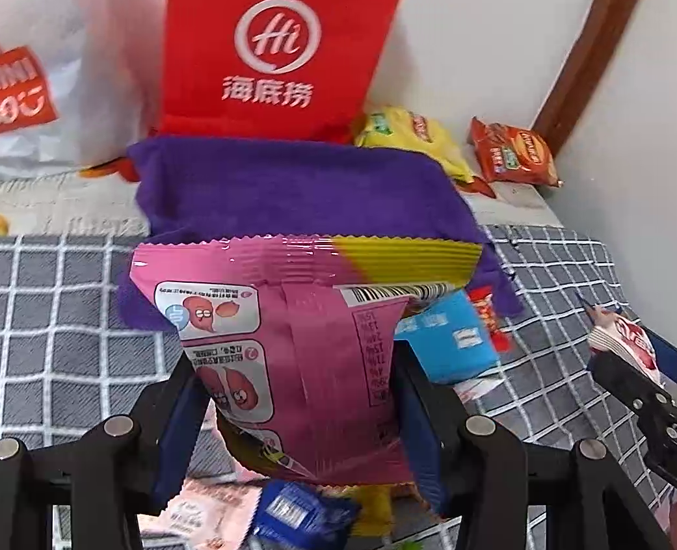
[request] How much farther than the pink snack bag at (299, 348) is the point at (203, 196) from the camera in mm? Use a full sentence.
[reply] In this image, the point at (203, 196) is behind the pink snack bag at (299, 348) by roughly 287 millimeters.
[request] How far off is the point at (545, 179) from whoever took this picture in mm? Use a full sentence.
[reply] The picture puts the point at (545, 179) at a depth of 645 millimeters.
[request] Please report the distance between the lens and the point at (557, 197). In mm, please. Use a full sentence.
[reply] The depth of the point at (557, 197) is 728 millimeters.
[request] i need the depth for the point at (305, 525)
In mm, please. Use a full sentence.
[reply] The point at (305, 525) has a depth from the camera of 203 millimeters.
